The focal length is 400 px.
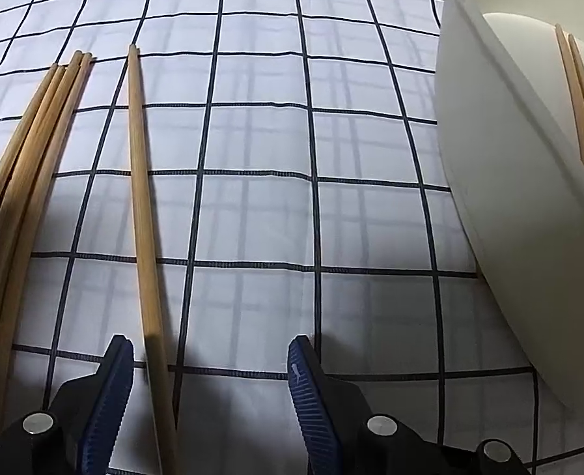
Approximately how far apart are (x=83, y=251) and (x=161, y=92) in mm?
88

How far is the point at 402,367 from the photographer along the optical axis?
0.136m

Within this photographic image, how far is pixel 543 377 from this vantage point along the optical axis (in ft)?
0.417

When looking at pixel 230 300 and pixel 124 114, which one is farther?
pixel 124 114

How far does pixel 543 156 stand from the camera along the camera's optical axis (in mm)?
87

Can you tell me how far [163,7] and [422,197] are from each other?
0.189 m

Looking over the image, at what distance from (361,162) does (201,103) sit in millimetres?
79

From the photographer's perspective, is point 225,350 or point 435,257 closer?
point 225,350

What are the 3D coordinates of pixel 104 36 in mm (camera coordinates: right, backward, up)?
(-106, -200, 124)

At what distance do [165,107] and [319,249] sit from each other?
0.099 metres

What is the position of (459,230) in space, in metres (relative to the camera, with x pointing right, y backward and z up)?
(0.073, -0.163, 0.003)

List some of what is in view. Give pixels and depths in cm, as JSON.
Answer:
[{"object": "single chopstick", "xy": [153, 306], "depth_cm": 13.5}, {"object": "cream oval tray", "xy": [500, 176], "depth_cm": 11.2}]

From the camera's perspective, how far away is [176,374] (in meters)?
0.127

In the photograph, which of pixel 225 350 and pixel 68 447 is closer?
pixel 68 447

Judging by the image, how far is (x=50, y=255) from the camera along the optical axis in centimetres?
13.9

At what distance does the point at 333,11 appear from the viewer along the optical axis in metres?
0.221

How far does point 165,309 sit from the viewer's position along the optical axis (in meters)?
0.136

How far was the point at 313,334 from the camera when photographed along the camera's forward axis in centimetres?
13.8
